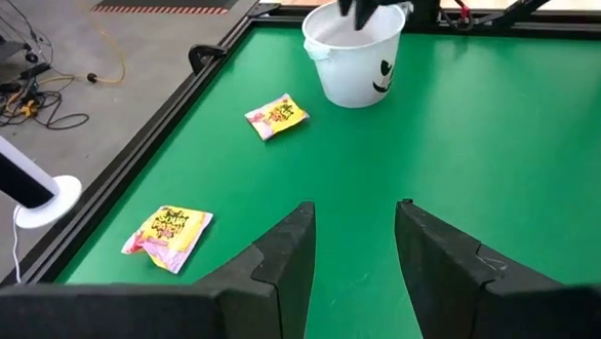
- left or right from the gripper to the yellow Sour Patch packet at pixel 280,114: left
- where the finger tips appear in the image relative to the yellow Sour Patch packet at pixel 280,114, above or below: below
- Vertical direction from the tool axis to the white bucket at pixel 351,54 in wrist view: up
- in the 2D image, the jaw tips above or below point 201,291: above
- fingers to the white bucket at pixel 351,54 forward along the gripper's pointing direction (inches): 14
